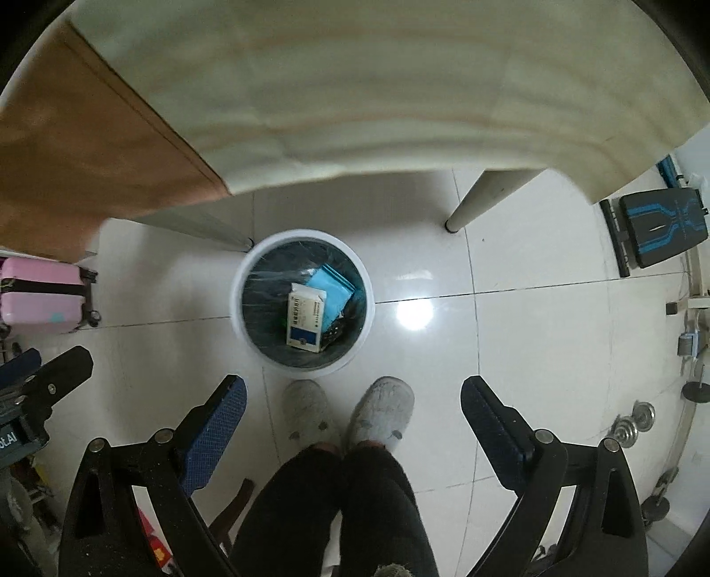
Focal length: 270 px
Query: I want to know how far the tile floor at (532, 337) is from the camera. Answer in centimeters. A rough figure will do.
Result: 66
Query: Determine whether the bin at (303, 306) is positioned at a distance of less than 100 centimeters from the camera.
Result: Yes.
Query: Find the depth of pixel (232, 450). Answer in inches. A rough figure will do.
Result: 28
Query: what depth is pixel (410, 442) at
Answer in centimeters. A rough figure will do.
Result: 67
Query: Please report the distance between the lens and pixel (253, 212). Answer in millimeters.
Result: 705
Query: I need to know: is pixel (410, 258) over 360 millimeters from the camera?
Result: Yes.
